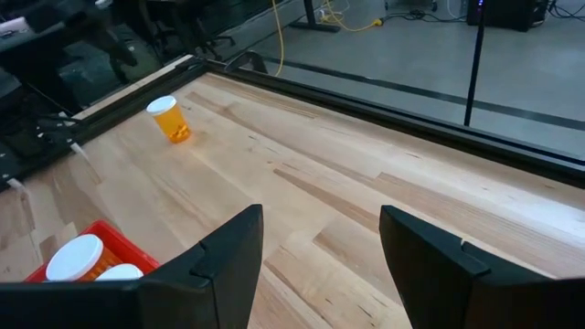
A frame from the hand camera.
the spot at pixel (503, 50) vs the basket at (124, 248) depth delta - 185 centimetres
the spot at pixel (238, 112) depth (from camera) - 52 centimetres
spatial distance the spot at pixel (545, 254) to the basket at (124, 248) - 36 centimetres
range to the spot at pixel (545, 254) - 23 centimetres
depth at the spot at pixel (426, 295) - 8 centimetres
